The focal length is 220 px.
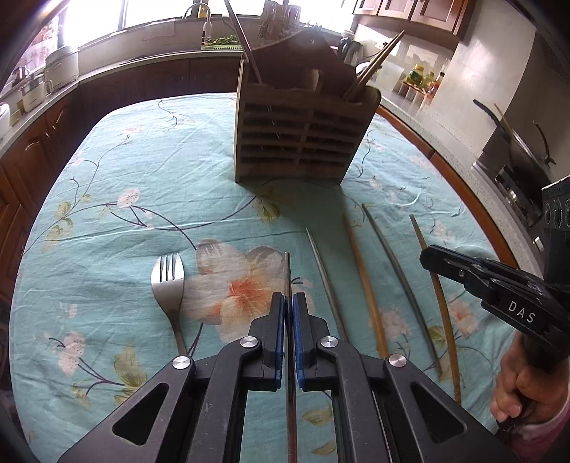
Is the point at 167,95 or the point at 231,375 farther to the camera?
the point at 167,95

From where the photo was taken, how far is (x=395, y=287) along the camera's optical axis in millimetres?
237

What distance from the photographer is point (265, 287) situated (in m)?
0.200

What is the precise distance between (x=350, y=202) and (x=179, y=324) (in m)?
0.262

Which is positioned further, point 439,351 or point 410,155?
point 410,155

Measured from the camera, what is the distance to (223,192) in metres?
0.256

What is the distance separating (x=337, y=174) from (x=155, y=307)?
0.920 feet

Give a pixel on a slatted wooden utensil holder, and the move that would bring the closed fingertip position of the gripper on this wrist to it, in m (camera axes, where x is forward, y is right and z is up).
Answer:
[299,139], offset (0.108, 0.015, 0.158)

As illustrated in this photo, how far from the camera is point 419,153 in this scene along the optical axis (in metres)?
0.520

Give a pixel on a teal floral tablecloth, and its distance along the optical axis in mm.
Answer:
(125,171), 246 mm

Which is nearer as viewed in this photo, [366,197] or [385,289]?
[385,289]

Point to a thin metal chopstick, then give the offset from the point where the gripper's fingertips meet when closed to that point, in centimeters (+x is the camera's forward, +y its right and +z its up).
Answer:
[287,274], offset (7.9, 0.1, 0.8)

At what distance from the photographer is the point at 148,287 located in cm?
17.2

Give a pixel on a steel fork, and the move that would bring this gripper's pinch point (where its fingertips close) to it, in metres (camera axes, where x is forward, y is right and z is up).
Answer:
[167, 281], offset (0.044, -0.103, 0.004)

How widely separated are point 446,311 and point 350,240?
0.165m

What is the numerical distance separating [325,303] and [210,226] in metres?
0.140

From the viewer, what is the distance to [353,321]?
0.664 ft

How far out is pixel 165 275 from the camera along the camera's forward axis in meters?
0.178

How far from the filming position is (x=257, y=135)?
0.224m

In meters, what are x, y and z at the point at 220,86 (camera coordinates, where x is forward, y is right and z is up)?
(0.913, -0.343, 0.833)

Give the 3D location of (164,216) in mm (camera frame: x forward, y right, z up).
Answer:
(218, -134, 33)
